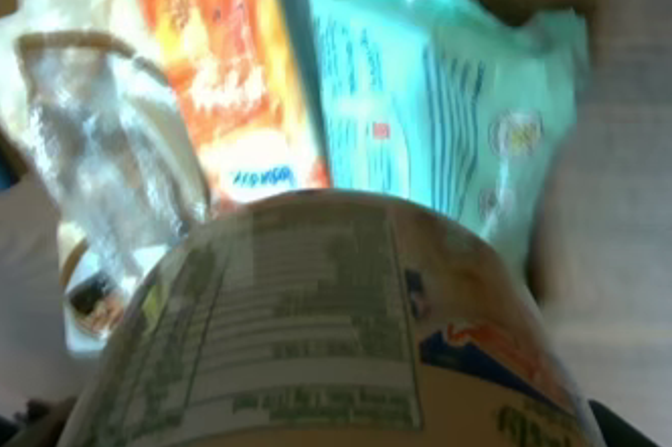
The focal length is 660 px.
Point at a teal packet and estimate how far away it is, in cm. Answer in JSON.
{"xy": [446, 85], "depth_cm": 15.6}
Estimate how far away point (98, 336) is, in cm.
32.4
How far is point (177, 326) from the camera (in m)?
0.076
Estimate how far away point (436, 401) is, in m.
0.063
